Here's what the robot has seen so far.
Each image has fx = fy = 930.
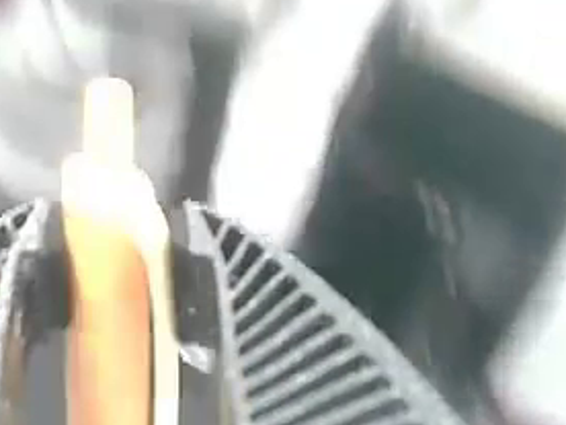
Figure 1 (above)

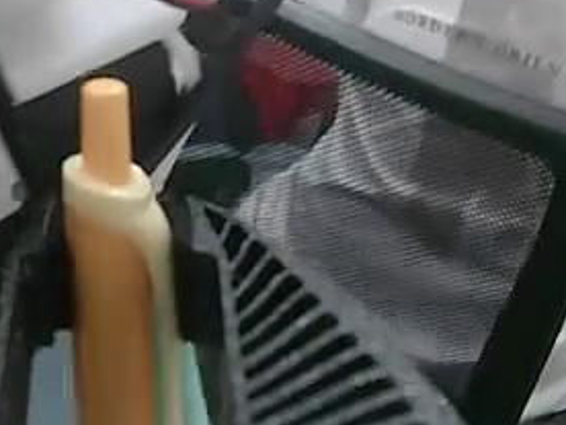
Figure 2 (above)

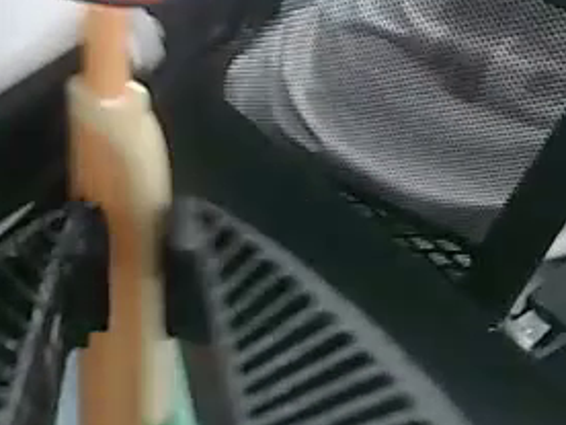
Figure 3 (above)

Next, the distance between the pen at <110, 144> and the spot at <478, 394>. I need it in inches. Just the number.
14.6
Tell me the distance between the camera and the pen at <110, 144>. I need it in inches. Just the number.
5.1
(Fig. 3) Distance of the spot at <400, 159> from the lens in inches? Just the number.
28.7
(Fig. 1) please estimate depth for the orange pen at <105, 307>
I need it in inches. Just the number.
5.1
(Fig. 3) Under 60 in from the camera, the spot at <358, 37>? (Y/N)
Y
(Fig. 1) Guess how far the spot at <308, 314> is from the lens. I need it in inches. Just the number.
4.3
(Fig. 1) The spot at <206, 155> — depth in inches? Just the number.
26.6
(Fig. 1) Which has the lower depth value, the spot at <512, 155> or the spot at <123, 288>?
spot at <123, 288>
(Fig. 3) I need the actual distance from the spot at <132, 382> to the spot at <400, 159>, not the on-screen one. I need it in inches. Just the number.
23.7
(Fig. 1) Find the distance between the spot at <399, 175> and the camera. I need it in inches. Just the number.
60.8
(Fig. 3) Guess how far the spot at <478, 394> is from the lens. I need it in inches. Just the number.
18.4
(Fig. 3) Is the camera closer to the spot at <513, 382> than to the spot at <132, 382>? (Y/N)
N
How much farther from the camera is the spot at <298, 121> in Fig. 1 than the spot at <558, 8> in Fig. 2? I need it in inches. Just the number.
5.0
